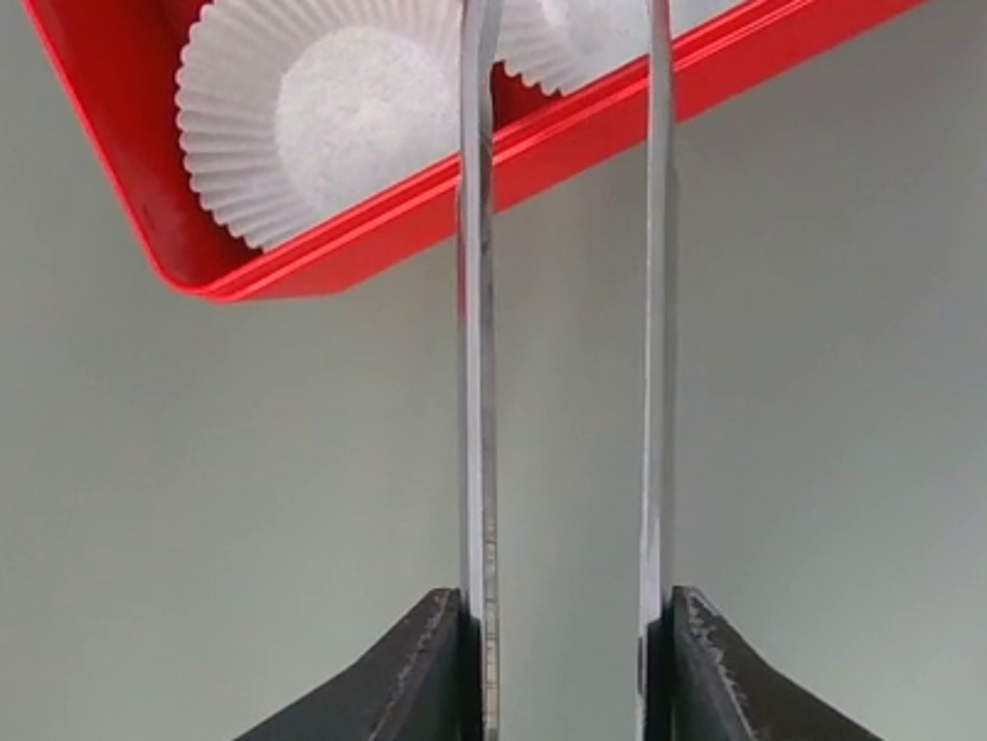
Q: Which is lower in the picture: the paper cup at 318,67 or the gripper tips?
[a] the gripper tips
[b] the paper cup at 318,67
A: a
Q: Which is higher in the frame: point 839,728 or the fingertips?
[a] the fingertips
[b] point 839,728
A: a
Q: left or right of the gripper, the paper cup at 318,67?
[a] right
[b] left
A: b
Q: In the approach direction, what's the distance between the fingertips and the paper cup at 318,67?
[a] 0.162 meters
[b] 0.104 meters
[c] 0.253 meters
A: a
